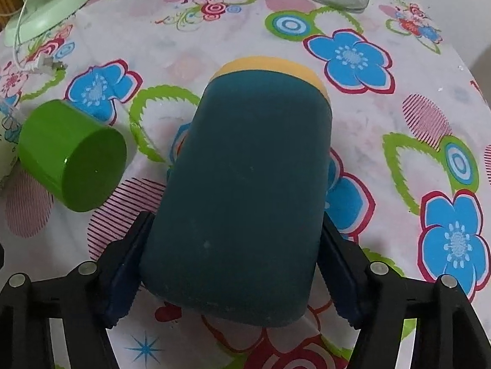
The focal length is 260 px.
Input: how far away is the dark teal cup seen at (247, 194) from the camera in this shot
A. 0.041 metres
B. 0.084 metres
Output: B
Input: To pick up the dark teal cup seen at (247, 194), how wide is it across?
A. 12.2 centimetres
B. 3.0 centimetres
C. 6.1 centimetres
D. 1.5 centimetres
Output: C
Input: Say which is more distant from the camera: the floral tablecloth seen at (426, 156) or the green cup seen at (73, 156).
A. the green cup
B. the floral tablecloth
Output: B
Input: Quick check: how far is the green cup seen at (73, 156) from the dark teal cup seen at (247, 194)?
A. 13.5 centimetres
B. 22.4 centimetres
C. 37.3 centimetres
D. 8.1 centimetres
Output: D
